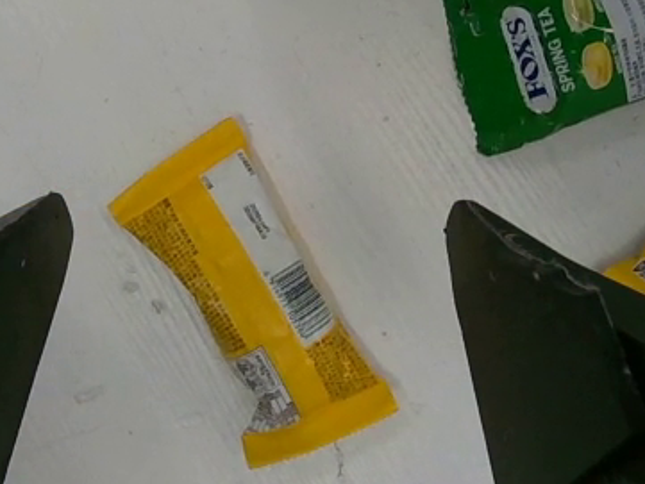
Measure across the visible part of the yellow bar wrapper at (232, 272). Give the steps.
Real size ≈ 13.4 cm
Edge pixels: (168, 158), (328, 443)
Size in the image = √((328 − 168)² + (443 − 158)²) = 327 px
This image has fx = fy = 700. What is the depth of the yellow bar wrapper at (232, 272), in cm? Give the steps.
Depth = focal length × real size / size in the image = 700 × 13.4 / 327 = 28.7 cm
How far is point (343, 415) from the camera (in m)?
0.283
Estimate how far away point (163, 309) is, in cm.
31.2
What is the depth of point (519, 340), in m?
0.107
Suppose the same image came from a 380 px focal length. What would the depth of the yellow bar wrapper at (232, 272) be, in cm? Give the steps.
Depth = focal length × real size / size in the image = 380 × 13.4 / 327 = 15.6 cm
